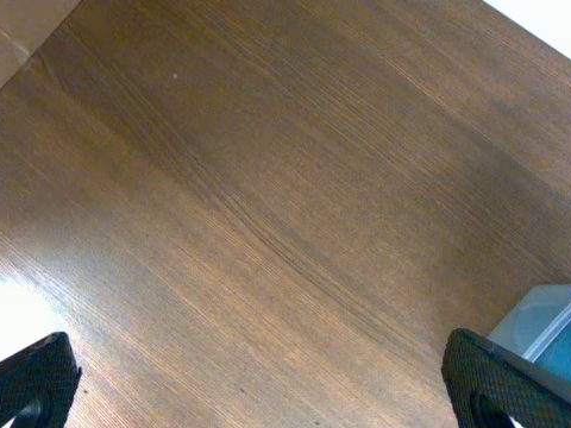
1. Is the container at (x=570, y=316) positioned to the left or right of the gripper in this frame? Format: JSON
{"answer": "right"}
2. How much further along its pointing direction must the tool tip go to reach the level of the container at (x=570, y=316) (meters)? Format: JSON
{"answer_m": 0.18}
